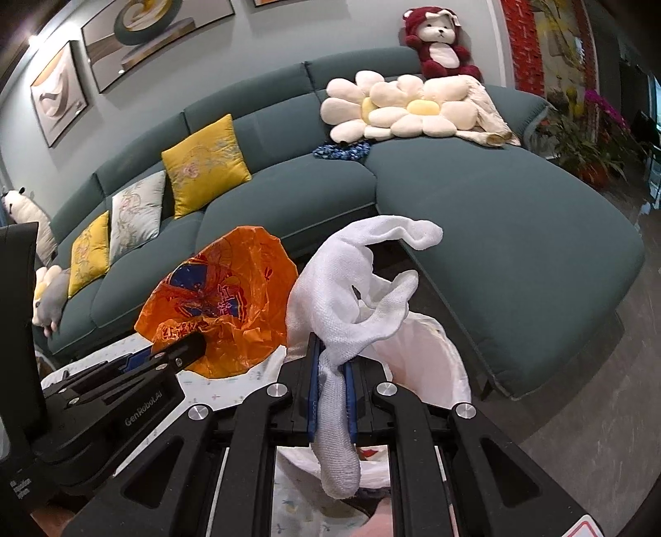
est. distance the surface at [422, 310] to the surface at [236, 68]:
1556 mm
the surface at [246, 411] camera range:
66 mm
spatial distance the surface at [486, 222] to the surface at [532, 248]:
127 mm
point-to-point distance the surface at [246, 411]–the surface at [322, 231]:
834 mm
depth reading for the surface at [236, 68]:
1002 mm
